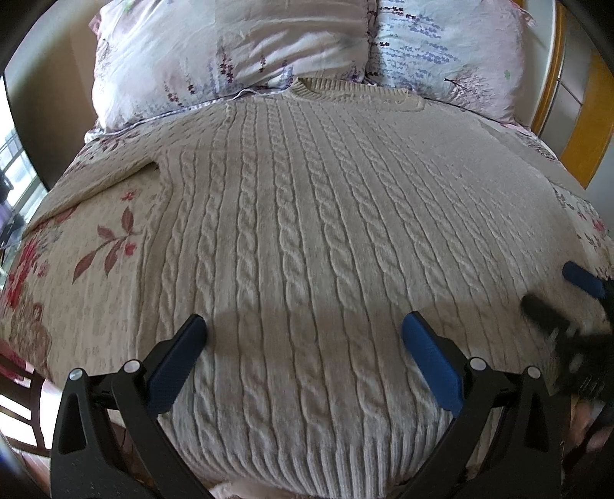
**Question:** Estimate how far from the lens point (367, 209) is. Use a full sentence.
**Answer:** From where the picture was taken, point (367, 209) is about 15.9 centimeters away.

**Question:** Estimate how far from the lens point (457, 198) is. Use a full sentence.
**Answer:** From where the picture was taken, point (457, 198) is about 17.1 centimeters away.

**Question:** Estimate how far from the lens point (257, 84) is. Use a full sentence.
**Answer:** From where the picture was taken, point (257, 84) is about 31.4 centimeters away.

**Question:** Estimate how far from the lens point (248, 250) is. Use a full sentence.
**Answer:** From where the picture was taken, point (248, 250) is about 14.0 centimeters away.

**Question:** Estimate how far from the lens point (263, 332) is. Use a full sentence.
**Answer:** From where the picture was taken, point (263, 332) is about 11.2 centimeters away.

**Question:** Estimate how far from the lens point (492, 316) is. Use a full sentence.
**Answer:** From where the picture was taken, point (492, 316) is about 11.1 centimeters away.

